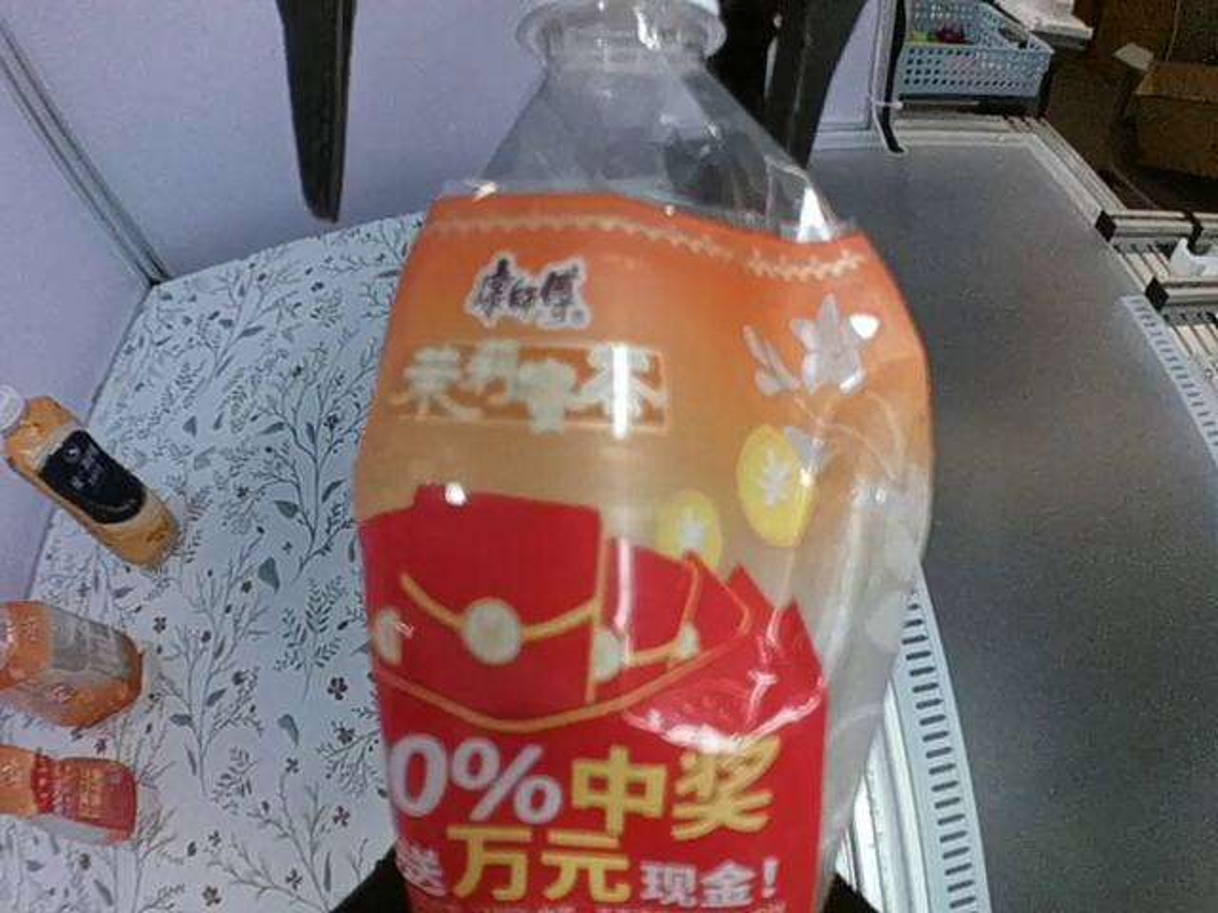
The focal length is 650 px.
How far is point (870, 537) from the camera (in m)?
0.053
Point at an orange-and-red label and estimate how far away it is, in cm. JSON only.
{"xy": [636, 407], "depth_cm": 4.6}
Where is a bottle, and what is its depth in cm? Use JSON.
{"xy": [52, 451], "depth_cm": 36.4}
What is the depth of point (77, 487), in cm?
39.4
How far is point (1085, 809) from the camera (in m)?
0.292
